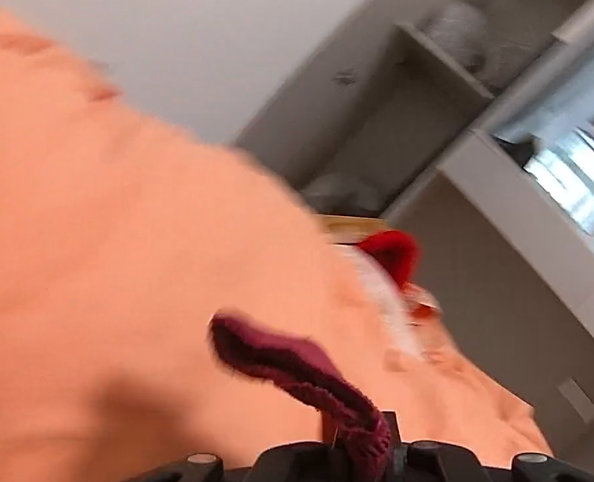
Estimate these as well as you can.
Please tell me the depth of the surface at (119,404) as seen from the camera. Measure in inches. 7 inches
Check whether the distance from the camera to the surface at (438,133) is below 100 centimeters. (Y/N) N
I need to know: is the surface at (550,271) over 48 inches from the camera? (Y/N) Y
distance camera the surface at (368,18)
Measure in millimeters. 1628 millimeters
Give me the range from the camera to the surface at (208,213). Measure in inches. 13 inches
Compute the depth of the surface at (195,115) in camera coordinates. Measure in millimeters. 1502 millimeters
